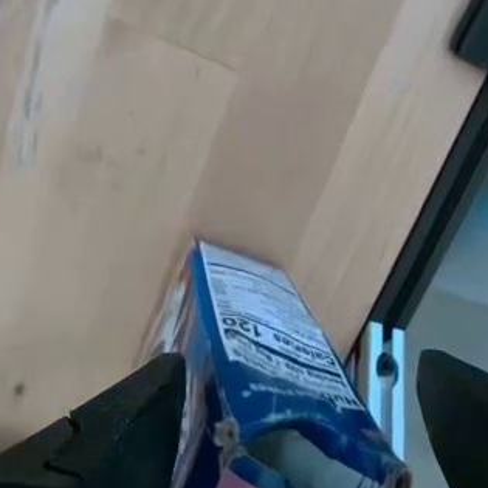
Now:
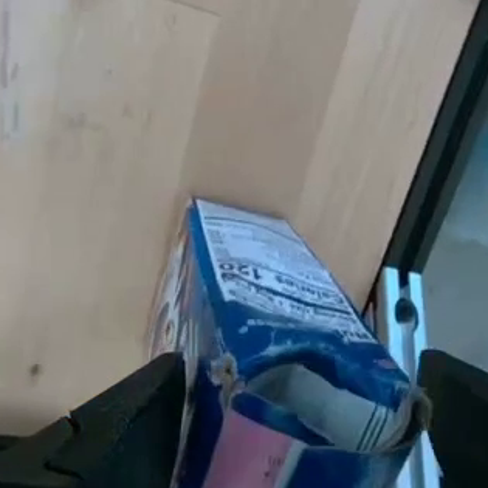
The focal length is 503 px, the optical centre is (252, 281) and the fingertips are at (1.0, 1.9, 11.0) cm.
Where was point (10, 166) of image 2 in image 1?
[21, 191]
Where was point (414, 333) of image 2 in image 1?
[393, 389]
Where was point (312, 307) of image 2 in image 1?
[306, 368]
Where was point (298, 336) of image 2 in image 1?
[296, 405]
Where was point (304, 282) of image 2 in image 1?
[299, 341]
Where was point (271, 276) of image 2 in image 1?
[270, 334]
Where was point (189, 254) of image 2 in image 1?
[191, 298]
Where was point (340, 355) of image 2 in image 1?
[333, 426]
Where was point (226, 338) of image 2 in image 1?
[229, 399]
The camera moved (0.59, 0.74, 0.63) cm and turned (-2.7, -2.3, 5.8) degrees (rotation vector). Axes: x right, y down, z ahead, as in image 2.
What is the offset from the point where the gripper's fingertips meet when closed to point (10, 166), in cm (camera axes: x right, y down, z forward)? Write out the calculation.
In image 1: (21, 191)
Lens distortion: small
Corrected for the turn = (21, 191) rotated by (2.7, 2.3, -5.8) degrees = (34, 191)
Shift in y = 191 - 166 = 25 px
Pixels from centre = 191 - 281 = -90 px
Depth = (focal length * move down - pixels from centre * move ahead) / shift = (503 * 0.74 - (-90) * 0.63) / 25 = (372.22 - (-56.7)) / 25 = 428.92 / 25 = 17.2 cm
Right of the camera = (x - centre x) * depth / focal length = (10 - 252) * 17.2 / 503 = -8.3 cm
Down from the camera = (y - centre y) * depth / focal length = (166 - 281) * 17.2 / 503 = -3.9 cm
Offset = (right, down, depth) - fingertips = (-8.3, -3.9, 17.2) - (1.0, 1.9, 11.0) = (-9.3, -5.8, 6.2) cm
Would the fingertips close on that exact spot? no
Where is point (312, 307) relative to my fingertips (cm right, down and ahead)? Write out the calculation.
In image 1: (306, 368)
Lens distortion: small
Corrected for the turn = (306, 368) rotated by (2.7, 2.3, -5.8) degrees = (333, 337)
Shift in y = 337 - 307 = 30 px
Pixels from centre = 337 - 281 = 56 px
Depth = (focal length * move down - pixels from centre * move ahead) / shift = (503 * 0.74 - 56 * 0.63) / 30 = (372.22 - 35.28) / 30 = 336.94 / 30 = 11.2 cm
Right of the camera = (x - centre x) * depth / focal length = (312 - 252) * 11.2 / 503 = 1.3 cm
Down from the camera = (y - centre y) * depth / focal length = (307 - 281) * 11.2 / 503 = 0.6 cm
Offset = (right, down, depth) - fingertips = (1.3, 0.6, 11.2) - (1.0, 1.9, 11.0) = (0.3, -1.3, 0.2) cm
Would the fingertips close on that exact spot? maybe
